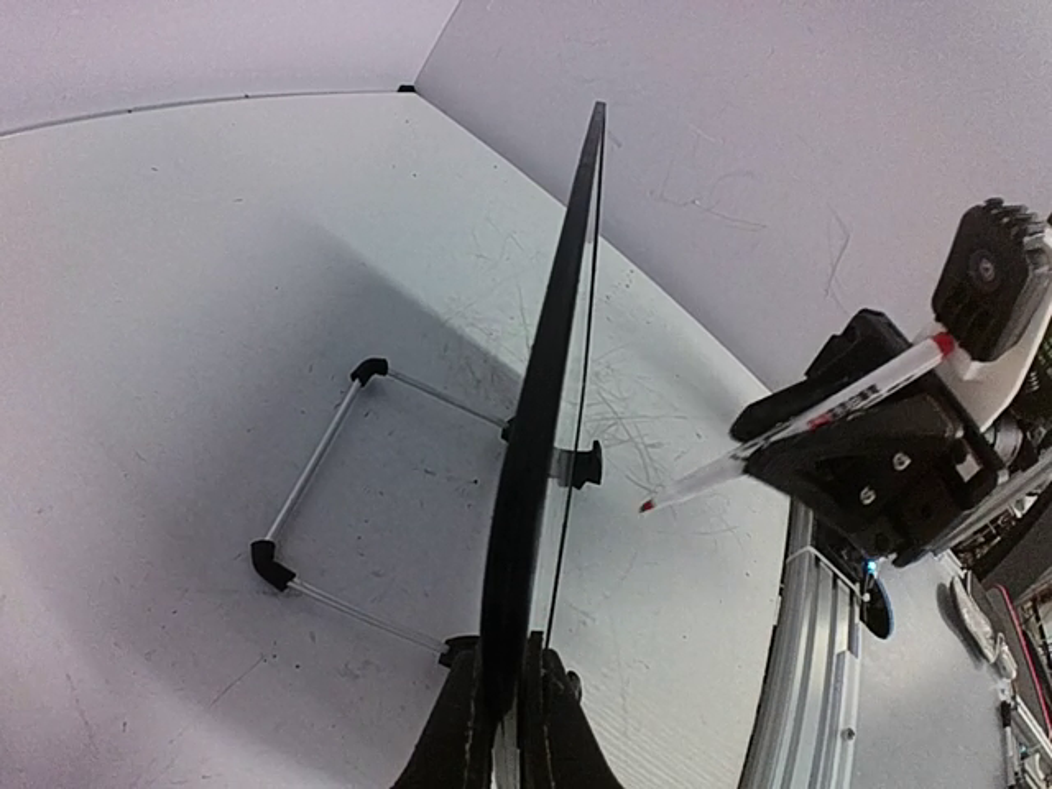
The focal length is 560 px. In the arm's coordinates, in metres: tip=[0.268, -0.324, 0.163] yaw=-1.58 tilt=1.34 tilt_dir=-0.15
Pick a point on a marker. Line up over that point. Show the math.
Marker: at (926, 354)
Going straight down, the gripper lands at: (322, 765)
Gap right in the image ~ 0.132 m
Gap up in the image ~ 0.096 m
Image right, in the arm's axes = (cos(yaw), sin(yaw)) = (cos(-1.58), sin(-1.58)) = (-0.009, -1.000)
Image up, in the arm's axes = (-sin(yaw), cos(yaw)) = (1.000, -0.009)
Move = gap right * image right + gap up * image up = 0.132 * (-0.009, -1.000) + 0.096 * (1.000, -0.009) = (0.095, -0.133) m
New position = tip + move = (0.268, -0.324) + (0.095, -0.133) = (0.363, -0.457) m
Length of the move = sqrt(0.095**2 + (-0.133)**2) = 0.163 m
Lined up before the move (within 0.02 m)? 0.163 >= 0.02, so no
